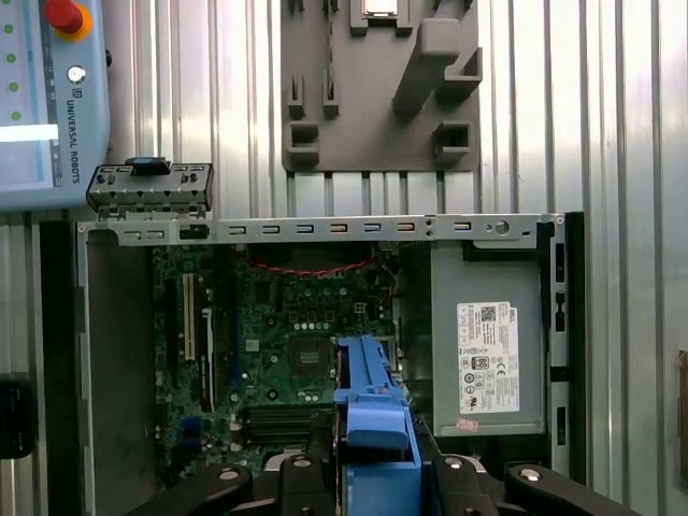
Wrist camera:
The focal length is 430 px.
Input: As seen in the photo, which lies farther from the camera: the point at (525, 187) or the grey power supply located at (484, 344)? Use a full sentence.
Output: Measured from the camera, the farther of the point at (525, 187) and the grey power supply located at (484, 344) is the point at (525, 187).
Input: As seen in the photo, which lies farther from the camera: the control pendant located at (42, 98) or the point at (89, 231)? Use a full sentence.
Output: Measured from the camera, the farther of the control pendant located at (42, 98) and the point at (89, 231) is the control pendant located at (42, 98).
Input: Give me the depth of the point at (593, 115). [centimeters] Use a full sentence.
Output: Measured from the camera, the point at (593, 115) is 45.4 cm away.
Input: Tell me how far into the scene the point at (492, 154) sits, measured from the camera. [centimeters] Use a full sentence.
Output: The z-distance from the camera to the point at (492, 154) is 45.2 cm.
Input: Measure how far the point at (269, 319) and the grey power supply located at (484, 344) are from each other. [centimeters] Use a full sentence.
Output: Measured point to point, the point at (269, 319) and the grey power supply located at (484, 344) are 22.1 cm apart.
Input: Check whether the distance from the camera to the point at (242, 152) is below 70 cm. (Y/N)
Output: Y
